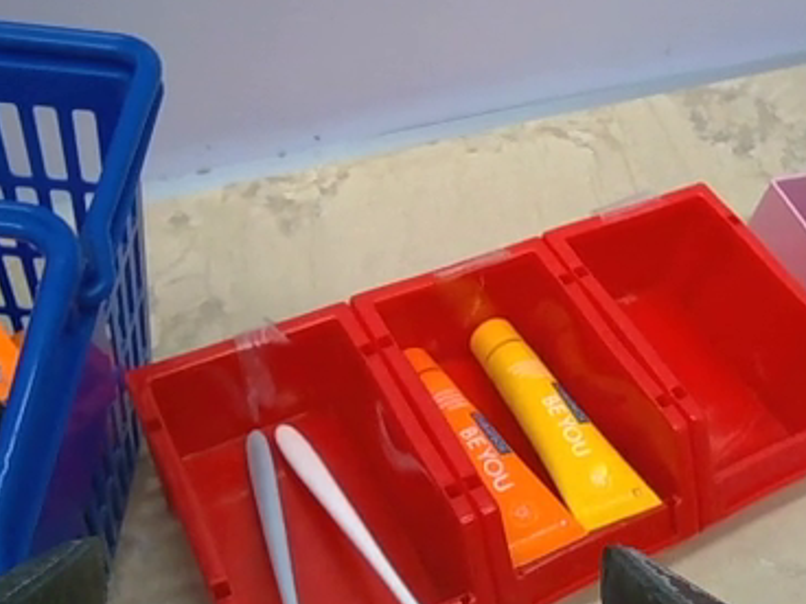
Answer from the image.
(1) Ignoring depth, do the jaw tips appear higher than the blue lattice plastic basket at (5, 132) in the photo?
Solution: no
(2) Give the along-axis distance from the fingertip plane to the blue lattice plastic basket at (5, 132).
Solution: 10.4 in
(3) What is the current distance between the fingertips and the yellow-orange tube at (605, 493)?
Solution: 12.1 in
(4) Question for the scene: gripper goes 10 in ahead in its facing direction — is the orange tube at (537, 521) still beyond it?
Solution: no
